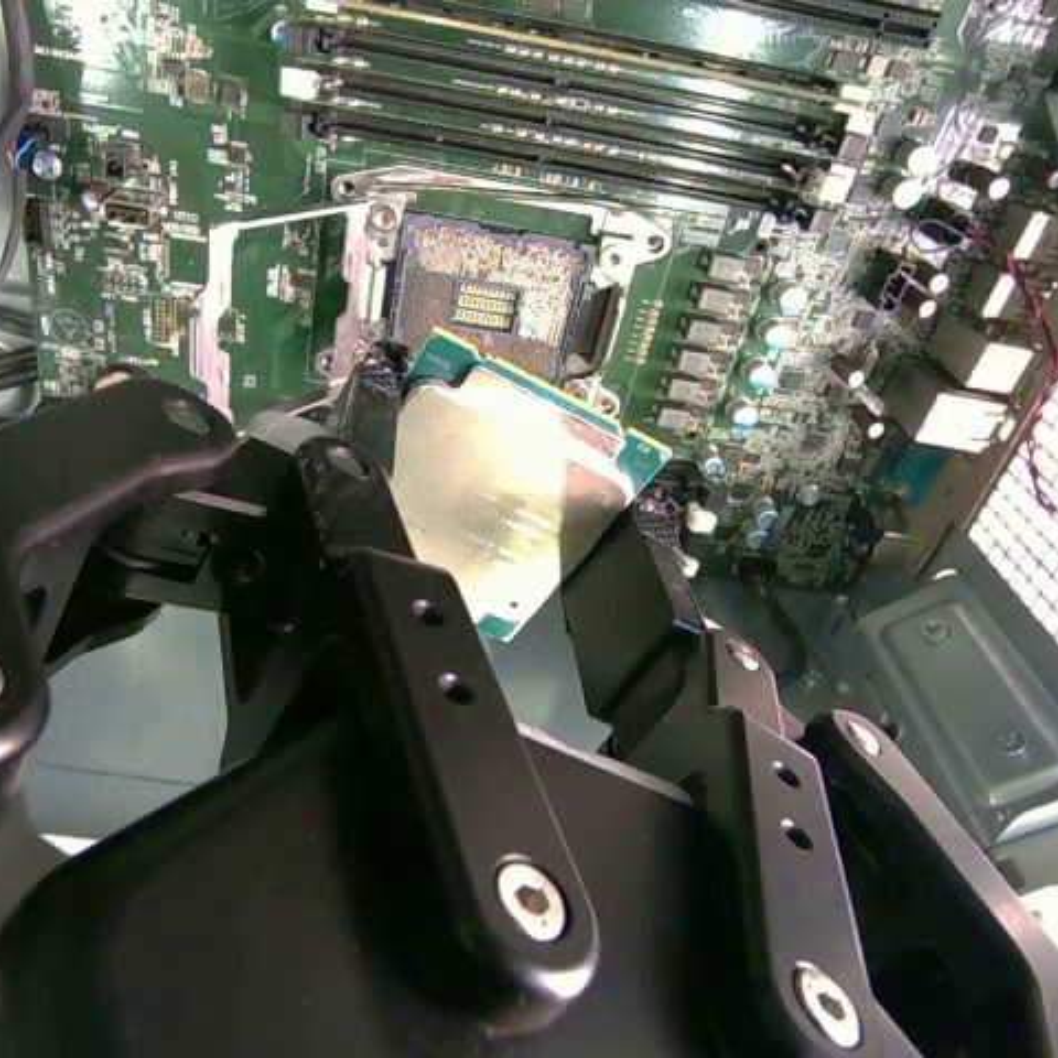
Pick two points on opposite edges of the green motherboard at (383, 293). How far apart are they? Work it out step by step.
Real size: about 28.0 cm
Edges: (36, 293), (935, 293)
Apparent size = 935 - 36 = 899 px
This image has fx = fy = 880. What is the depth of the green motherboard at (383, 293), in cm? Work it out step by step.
Distance = focal length * real size / apparent size = 880 * 28.0 / 899 = 27.4 cm
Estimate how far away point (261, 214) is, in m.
0.261
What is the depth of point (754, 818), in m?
0.084
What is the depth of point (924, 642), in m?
0.264
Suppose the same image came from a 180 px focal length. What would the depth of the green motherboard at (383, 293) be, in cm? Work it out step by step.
Distance = focal length * real size / apparent size = 180 * 28.0 / 899 = 5.6 cm
